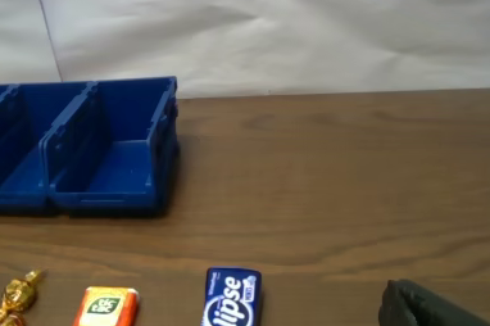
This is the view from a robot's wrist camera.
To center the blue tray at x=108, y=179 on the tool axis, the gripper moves 9.3 cm to the left and 16.6 cm down.
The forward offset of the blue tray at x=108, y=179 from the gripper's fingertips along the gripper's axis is 30.8 cm.
